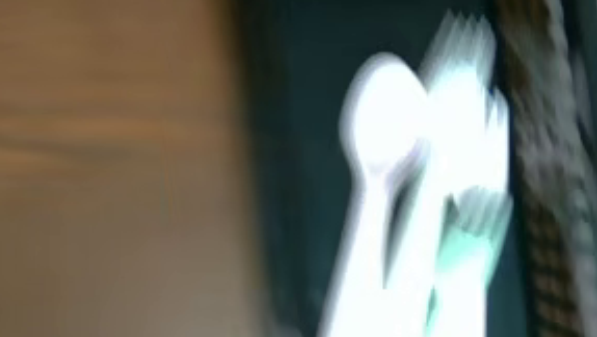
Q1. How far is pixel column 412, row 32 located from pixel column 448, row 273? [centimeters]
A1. 11.2

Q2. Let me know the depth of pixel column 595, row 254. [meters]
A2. 0.246

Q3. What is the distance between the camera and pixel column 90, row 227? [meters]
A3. 0.321

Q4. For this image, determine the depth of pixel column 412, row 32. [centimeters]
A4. 31.5

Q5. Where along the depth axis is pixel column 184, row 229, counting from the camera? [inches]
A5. 12.6

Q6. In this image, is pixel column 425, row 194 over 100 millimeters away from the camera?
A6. Yes.

